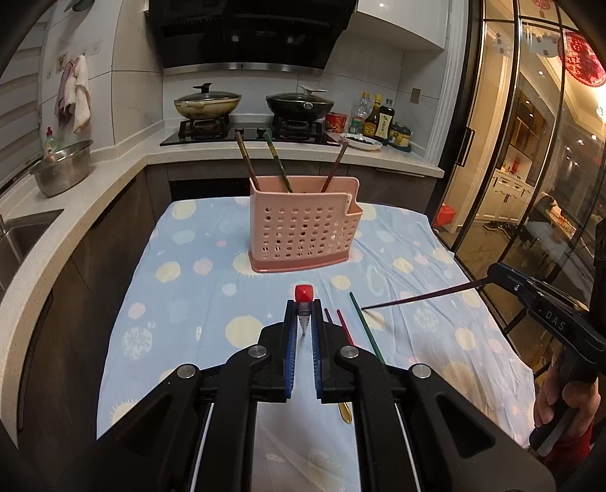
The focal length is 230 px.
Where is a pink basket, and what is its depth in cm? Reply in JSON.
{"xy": [303, 229], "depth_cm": 35.3}
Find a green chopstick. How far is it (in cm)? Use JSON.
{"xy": [369, 335], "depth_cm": 31.0}
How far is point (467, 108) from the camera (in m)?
0.785
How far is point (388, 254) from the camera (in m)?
0.475
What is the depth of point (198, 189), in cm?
81.9
